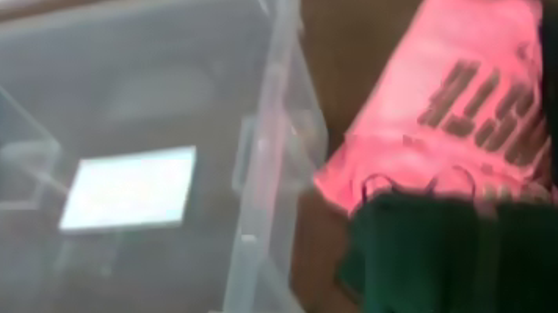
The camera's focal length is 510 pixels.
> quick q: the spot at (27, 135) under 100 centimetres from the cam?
Yes
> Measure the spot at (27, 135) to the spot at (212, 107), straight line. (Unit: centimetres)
21.0 centimetres
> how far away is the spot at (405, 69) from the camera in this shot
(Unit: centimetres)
37.5 centimetres
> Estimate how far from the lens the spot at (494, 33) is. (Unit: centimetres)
35.7 centimetres
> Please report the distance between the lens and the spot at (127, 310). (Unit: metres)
0.398 metres
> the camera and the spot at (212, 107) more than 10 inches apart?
Yes
